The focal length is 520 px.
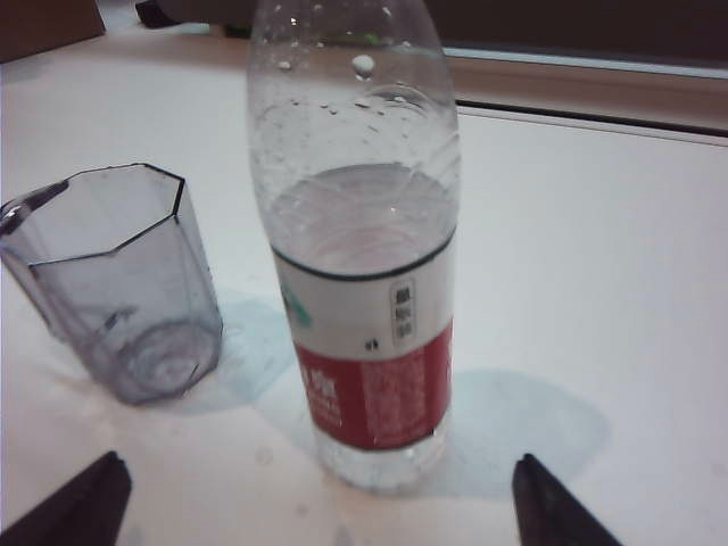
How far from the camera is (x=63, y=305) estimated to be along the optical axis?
8.56 inches

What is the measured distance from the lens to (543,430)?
0.248 m

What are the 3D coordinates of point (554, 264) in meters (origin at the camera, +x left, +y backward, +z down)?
(-0.121, -0.341, -0.005)

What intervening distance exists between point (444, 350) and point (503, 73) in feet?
1.663

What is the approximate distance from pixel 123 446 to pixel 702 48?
63.3 cm

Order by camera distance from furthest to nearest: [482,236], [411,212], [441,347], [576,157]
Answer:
[576,157] → [482,236] → [441,347] → [411,212]

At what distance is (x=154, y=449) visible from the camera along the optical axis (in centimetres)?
25.6

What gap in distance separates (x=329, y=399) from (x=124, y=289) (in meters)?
0.105

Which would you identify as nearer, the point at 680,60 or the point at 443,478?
the point at 443,478

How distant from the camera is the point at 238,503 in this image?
231 mm

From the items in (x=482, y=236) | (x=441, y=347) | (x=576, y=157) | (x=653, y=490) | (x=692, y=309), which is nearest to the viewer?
(x=441, y=347)

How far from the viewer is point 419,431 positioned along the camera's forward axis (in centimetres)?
20.4

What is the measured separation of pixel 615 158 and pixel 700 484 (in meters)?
0.295

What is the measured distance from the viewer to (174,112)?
1.934ft

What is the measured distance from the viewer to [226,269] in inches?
14.25

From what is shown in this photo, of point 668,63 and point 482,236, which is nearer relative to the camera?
point 482,236

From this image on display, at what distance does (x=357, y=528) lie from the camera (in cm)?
21.9

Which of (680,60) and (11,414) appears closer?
(11,414)

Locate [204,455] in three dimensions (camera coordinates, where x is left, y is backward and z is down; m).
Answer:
(0.080, -0.251, 0.089)

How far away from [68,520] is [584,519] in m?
0.083

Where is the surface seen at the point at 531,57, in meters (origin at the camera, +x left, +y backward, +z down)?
(-0.198, -0.638, -0.263)

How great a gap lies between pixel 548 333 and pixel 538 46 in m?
0.447

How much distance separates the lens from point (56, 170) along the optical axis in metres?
0.499
